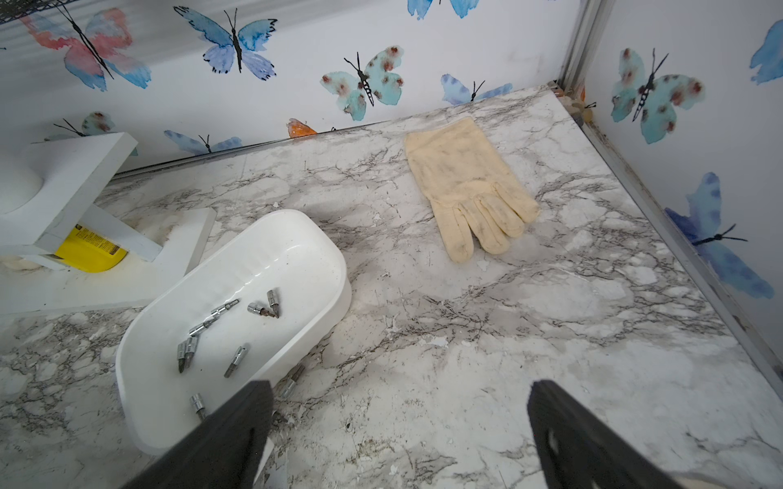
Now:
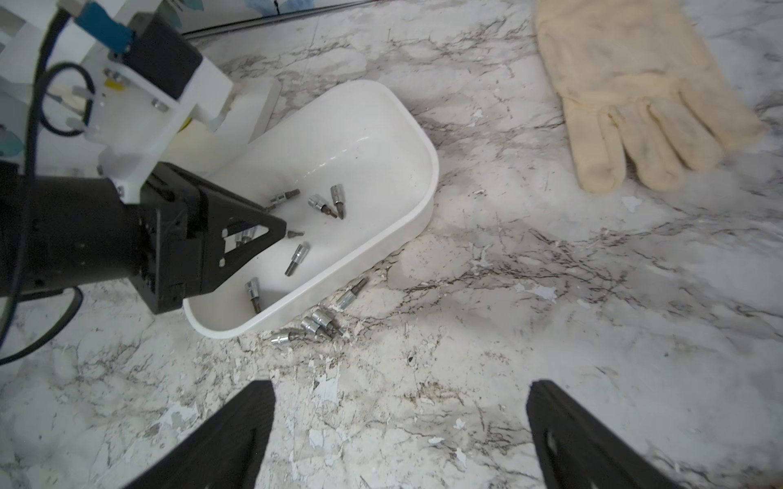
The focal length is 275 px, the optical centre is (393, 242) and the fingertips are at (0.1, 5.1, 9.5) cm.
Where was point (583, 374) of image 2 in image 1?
[474, 397]
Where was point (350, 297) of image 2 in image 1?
[291, 384]
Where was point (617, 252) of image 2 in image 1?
[480, 300]
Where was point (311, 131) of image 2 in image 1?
[245, 251]
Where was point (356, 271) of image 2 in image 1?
[295, 358]
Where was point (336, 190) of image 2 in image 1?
[272, 294]
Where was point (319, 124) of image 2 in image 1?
[251, 245]
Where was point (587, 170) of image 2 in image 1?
[452, 247]
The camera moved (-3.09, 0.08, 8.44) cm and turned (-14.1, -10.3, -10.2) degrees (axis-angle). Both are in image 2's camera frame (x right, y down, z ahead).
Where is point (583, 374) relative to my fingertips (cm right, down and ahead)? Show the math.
Same point in image 1: (474, 397)
Lens distortion: small
Without the rotation = (474, 397) rotated by (14.1, 10.3, 10.2) degrees = (497, 339)
Disparity in x = 497 - 583 = -86 px
Pixels from centre = 497 - 393 = 104 px
Depth = (focal length · move right - pixels from centre · move ahead) / disparity = (275 · (-3.09) - 104 · 8.44) / (-86) = (-849.75 - 877.76) / (-86) = -1727.51 / (-86) = 20.1 cm
Right of the camera ≈ 13.9 cm
Down from the camera ≈ 9.0 cm
Offset = (right, down, depth) - fingertips = (13.9, 9.0, 20.1) - (0.1, 5.1, 9.5) = (13.8, 3.9, 10.6) cm
Would the fingertips close on that exact spot? no
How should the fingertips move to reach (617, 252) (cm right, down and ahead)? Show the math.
Same point in image 1: (480, 300)
Lens distortion: small
Without the rotation = (480, 300) rotated by (14.1, 10.3, 10.2) degrees = (528, 253)
Disparity in x = 528 - 617 = -89 px
Pixels from centre = 528 - 393 = 135 px
Depth = (focal length · move right - pixels from centre · move ahead) / disparity = (275 · (-3.09) - 135 · 8.44) / (-89) = (-849.75 - 1139.4) / (-89) = -1989.15 / (-89) = 22.4 cm
Right of the camera = (x - centre x) · depth / focal length = (617 - 393) · 22.4 / 275 = 18.2 cm
Down from the camera = (y - centre y) · depth / focal length = (252 - 242) · 22.4 / 275 = 0.8 cm
Offset = (right, down, depth) - fingertips = (18.2, 0.8, 22.4) - (0.1, 5.1, 9.5) = (18.1, -4.3, 12.9) cm
Would the fingertips close on that exact spot? no
